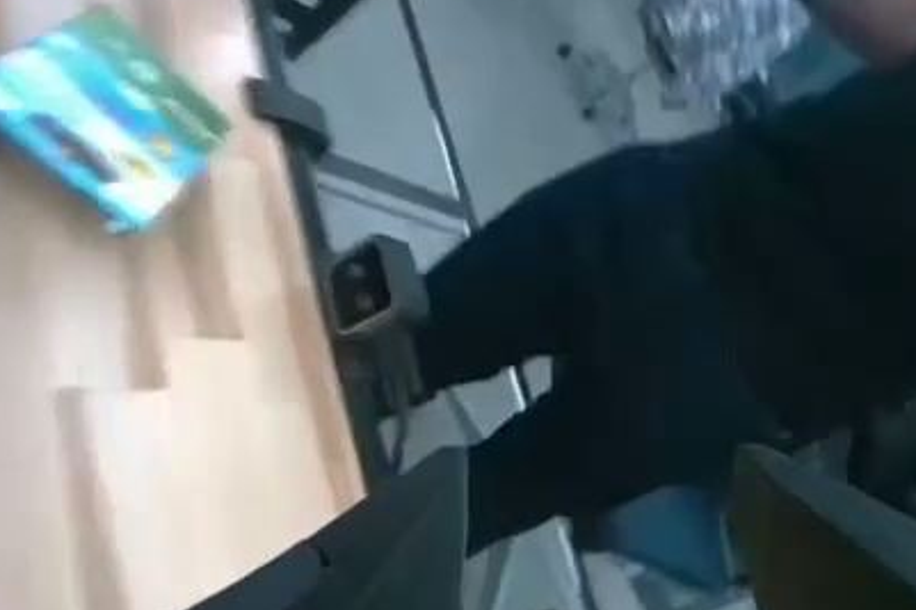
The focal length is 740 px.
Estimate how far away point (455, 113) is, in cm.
258.4
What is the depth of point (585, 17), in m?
3.854
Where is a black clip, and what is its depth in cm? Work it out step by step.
Pixel: (279, 106)
Edge pixels: (245, 81), (329, 139)
Apparent size = √((329 − 245)² + (139 − 81)²) = 102 px
Real size ≈ 5.7 cm
Distance from the camera = focal length × real size / apparent size = 740 × 5.7 / 102 = 41.4 cm
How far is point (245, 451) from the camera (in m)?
0.331
